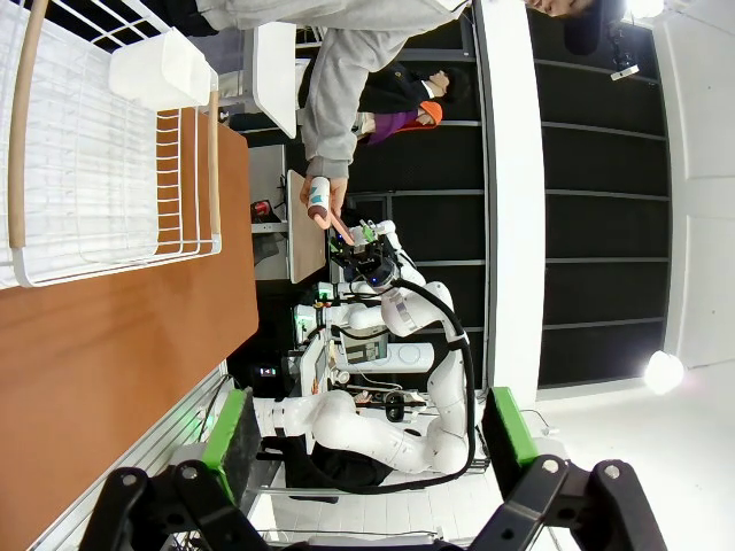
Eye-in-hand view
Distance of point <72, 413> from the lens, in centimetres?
I'd estimate 41.5 centimetres.

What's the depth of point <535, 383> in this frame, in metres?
It's about 3.601 metres away.

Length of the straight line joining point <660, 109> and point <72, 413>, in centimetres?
Straight line: 476.5 centimetres.

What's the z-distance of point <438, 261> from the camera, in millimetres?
I'd estimate 3682 millimetres.

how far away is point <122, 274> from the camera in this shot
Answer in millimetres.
The camera is 563 millimetres from point <122, 274>.

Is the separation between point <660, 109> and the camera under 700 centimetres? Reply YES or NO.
YES

